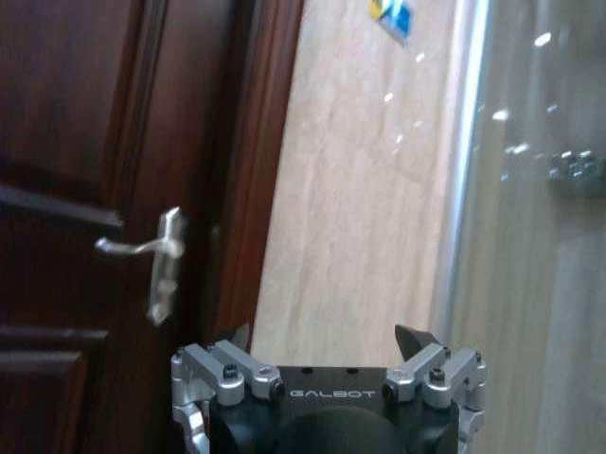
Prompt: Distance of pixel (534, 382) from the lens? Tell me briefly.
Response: 61.5cm.

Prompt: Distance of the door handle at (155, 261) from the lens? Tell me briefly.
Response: About 48.4cm from the camera.

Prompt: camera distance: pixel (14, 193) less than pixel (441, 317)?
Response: Yes

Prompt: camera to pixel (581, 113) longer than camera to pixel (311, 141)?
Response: Yes

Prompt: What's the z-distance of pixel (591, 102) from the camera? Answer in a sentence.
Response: I'd estimate 62.8cm.

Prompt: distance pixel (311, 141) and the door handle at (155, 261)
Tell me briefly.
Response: Around 30.0cm.

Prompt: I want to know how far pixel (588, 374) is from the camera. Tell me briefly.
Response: Somewhere near 55.9cm.

